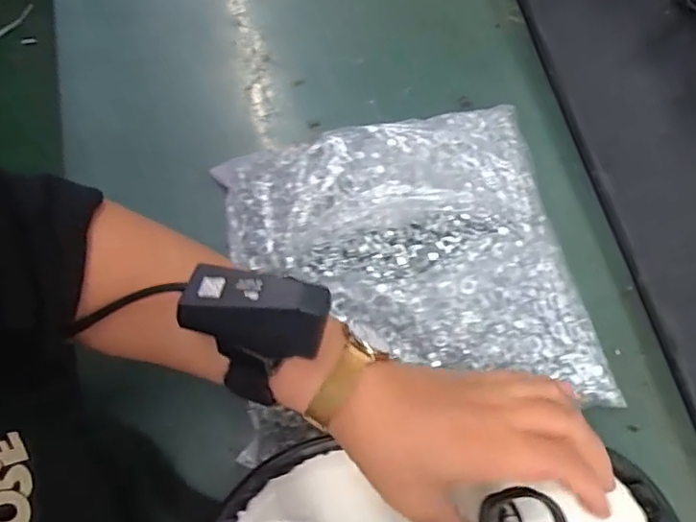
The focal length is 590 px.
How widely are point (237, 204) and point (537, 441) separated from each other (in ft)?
0.950

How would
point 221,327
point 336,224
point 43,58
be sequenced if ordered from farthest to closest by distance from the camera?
point 43,58, point 336,224, point 221,327

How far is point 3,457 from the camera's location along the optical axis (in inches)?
9.51

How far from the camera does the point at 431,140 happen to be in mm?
469

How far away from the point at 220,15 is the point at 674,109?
1.376 ft

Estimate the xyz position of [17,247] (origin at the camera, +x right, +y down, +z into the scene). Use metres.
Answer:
(-0.164, -0.007, 0.292)

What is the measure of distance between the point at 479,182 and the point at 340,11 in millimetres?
229

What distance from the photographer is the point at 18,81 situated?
1.516 metres

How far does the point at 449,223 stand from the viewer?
43.8cm

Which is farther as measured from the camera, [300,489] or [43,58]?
[43,58]

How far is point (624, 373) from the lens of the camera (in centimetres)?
42.7

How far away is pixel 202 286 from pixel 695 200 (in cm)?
38.3

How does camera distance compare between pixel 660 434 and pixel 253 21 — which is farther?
pixel 253 21

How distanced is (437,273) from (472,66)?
0.706 feet

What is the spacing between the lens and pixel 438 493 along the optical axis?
29.9cm

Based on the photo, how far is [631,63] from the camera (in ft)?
1.690

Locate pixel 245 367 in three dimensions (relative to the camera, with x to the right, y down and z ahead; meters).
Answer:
(-0.053, 0.055, 0.302)

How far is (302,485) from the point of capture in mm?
379

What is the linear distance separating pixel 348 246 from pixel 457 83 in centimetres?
19.2

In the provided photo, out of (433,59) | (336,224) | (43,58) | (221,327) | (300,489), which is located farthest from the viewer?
(43,58)

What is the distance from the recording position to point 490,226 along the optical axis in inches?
17.06

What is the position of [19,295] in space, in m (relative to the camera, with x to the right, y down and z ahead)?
(-0.166, 0.017, 0.297)

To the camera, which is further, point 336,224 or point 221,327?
point 336,224
